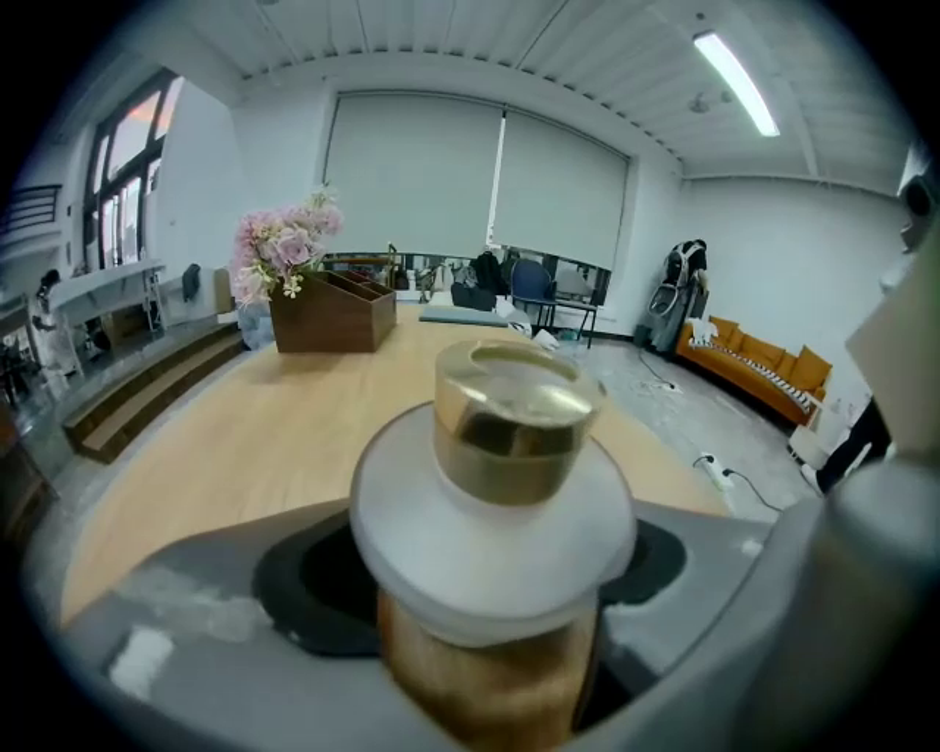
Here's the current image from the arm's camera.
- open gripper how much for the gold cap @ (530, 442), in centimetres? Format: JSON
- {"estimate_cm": 4.8}
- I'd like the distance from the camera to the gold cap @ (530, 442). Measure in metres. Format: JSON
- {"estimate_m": 0.062}
